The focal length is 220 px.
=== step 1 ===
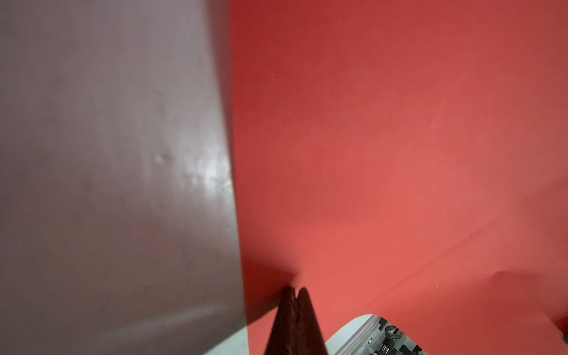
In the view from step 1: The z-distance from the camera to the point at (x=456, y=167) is 7.9 cm.
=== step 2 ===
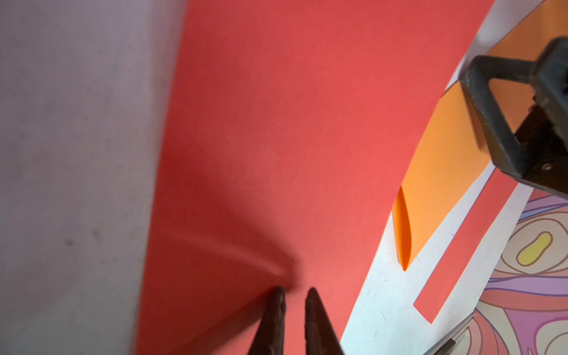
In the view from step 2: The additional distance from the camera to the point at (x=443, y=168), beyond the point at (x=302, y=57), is 8.7 cm.
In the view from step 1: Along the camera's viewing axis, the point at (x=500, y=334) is 14.2 cm out.
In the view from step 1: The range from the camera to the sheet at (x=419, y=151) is 6.6 cm.
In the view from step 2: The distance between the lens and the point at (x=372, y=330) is 17.6 cm.
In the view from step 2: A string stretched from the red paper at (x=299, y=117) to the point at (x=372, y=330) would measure 18.3 cm.
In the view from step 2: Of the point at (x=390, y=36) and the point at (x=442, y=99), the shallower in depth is the point at (x=390, y=36).
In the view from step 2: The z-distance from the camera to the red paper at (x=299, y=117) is 6.9 cm.
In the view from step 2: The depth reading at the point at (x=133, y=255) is 5.9 cm.
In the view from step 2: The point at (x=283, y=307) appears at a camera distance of 8.5 cm.
